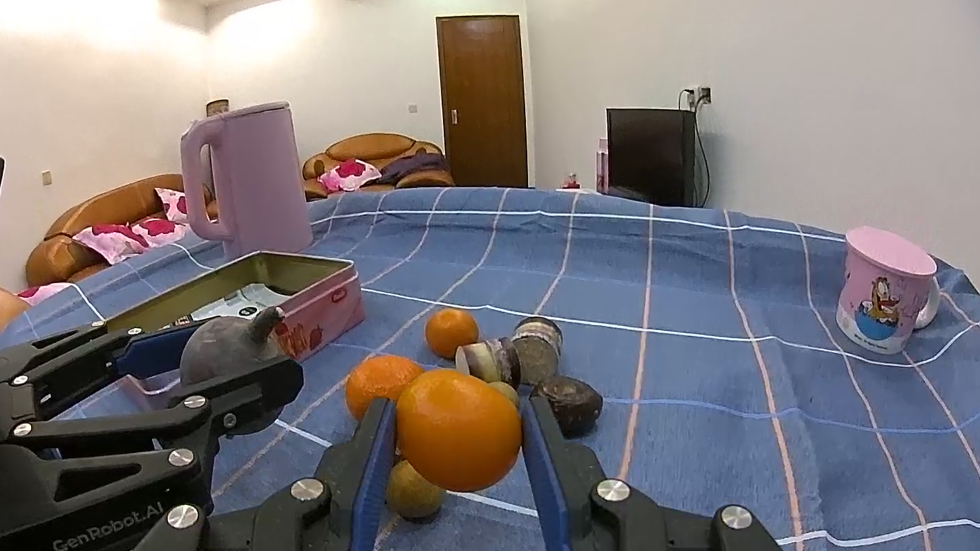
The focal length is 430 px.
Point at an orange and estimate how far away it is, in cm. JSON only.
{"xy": [459, 432], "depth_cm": 10.7}
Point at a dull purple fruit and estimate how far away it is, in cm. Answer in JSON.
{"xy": [226, 345], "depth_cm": 14.1}
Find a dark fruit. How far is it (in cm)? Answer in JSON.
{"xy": [575, 404], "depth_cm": 20.2}
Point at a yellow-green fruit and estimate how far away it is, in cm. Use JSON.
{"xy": [414, 498], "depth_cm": 16.1}
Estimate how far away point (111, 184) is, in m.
2.401
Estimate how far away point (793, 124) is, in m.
0.921
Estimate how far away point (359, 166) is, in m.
3.560
